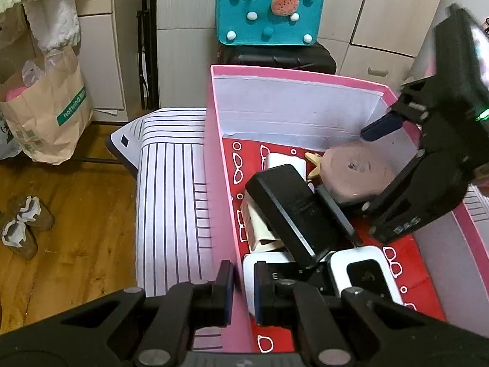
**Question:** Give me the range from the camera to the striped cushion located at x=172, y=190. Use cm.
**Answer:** About 31.9 cm

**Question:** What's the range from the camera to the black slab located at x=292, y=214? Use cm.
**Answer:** About 26.0 cm

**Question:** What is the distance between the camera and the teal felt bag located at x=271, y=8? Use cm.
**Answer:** About 72.0 cm

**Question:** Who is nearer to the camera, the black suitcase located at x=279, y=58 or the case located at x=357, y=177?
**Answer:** The case

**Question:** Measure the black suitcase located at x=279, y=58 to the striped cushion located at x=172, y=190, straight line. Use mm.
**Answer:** About 678 mm

